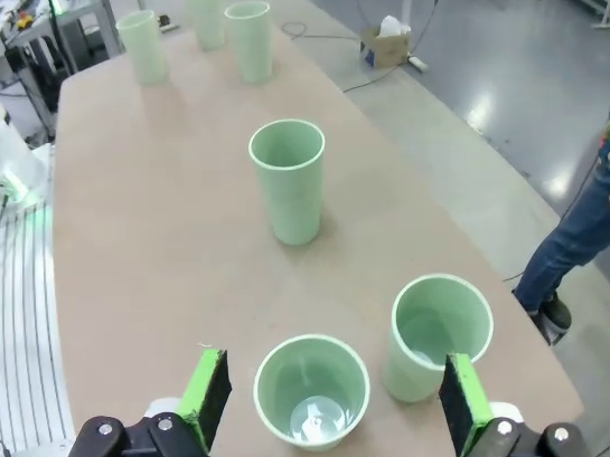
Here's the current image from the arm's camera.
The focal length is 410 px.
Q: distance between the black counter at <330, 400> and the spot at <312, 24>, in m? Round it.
not in view
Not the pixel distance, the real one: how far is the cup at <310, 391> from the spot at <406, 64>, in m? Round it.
2.5
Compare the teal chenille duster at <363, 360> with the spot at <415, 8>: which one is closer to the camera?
not visible
